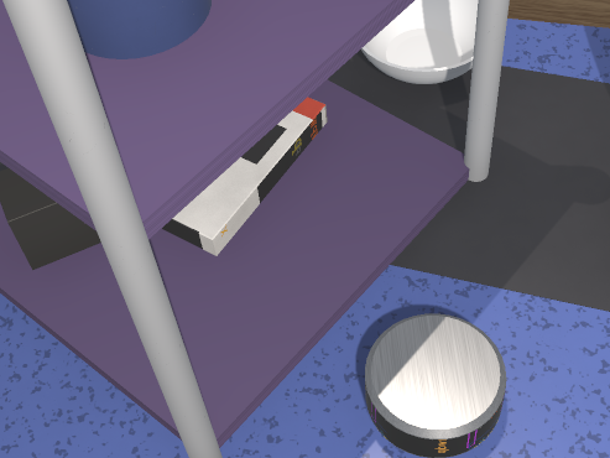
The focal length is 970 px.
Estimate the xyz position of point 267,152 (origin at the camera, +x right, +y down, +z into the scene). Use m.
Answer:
(-0.027, -0.055, 0.695)

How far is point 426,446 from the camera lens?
1.855 ft

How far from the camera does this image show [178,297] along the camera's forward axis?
650 mm

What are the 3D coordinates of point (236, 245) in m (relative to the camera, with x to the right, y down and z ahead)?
(-0.047, 0.012, 0.672)

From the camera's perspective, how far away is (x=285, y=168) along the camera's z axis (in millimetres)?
705

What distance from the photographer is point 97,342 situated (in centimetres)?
63.3

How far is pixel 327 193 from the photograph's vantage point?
2.278 ft

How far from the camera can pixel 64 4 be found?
0.307 m

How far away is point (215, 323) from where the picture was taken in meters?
0.635

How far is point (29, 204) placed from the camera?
2.084ft

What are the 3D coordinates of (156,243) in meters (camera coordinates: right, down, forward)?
(-0.104, 0.010, 0.679)

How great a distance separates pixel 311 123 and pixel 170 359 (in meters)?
0.286

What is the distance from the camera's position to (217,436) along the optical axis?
587 millimetres
